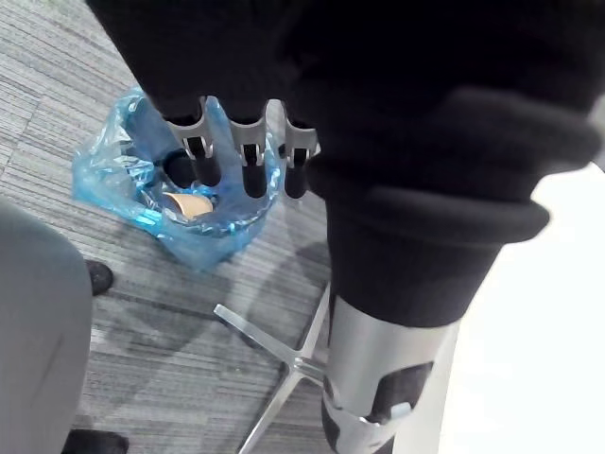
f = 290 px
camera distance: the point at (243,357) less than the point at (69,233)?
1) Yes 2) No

2

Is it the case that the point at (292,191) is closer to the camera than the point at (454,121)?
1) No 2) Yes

1

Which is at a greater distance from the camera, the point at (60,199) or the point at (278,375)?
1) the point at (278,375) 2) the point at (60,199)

1

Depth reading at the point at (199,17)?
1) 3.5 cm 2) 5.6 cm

2

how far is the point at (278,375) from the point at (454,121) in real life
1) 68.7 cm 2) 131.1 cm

1

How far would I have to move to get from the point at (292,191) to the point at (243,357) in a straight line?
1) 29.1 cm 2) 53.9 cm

2

